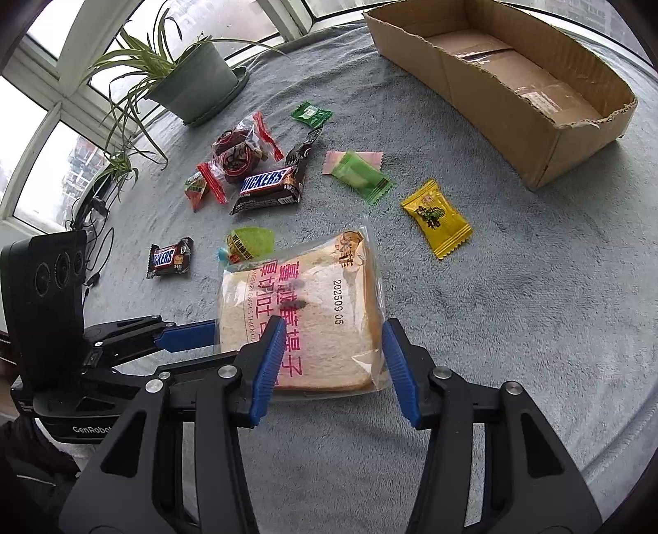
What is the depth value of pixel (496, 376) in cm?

10.7

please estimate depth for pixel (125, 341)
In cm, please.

12.7

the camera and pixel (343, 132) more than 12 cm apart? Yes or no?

Yes.

